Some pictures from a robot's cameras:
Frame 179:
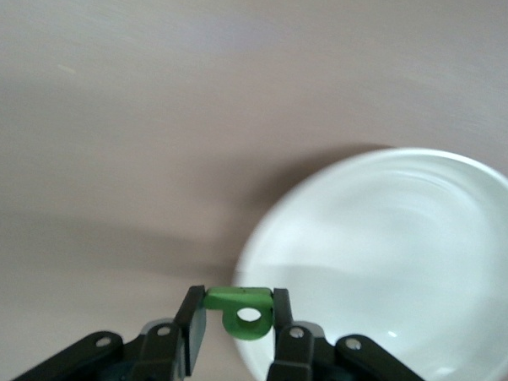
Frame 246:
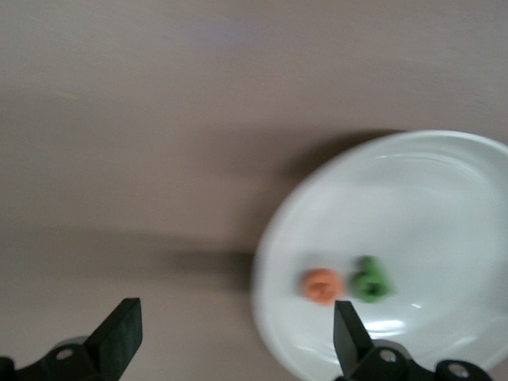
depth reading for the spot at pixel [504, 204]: 206 millimeters
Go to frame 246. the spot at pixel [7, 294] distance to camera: 224 millimeters
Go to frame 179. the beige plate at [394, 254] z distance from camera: 214 millimeters
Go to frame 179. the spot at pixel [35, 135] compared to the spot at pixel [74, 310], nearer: the spot at pixel [35, 135]
